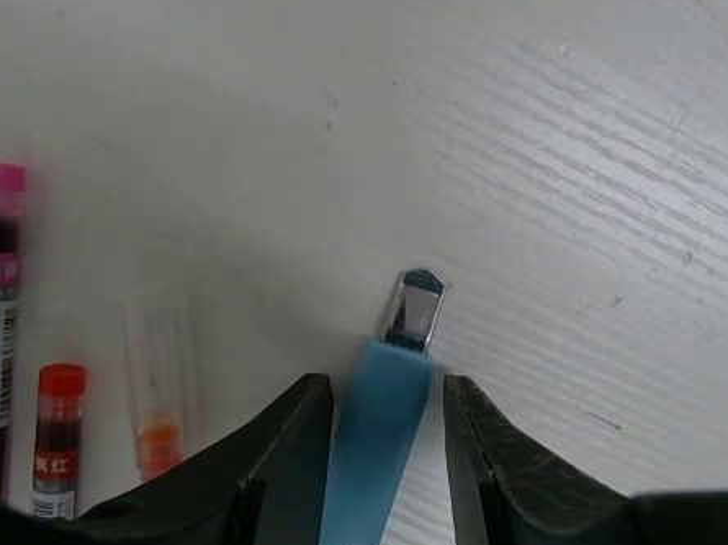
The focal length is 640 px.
Work out how far the point at 274,234 is from the camera's viewpoint. Answer: 146 millimetres
Work out how far the point at 123,513 is from the camera's viewpoint. Answer: 71 millimetres
Work out how far the point at 612,189 is from the camera's viewpoint. Answer: 144 millimetres
Work out how far the point at 620,175 is from the camera's viewpoint. Answer: 144 millimetres
Work out how far the point at 431,359 is from the camera's viewpoint. Answer: 148 millimetres
Work out how far the point at 254,69 is from the camera's viewpoint. Answer: 142 millimetres
What depth does the camera see the point at 362,447 at? Answer: 151 millimetres
Give me the direct distance from the point at 362,447 to the point at 620,175. Answer: 87 millimetres
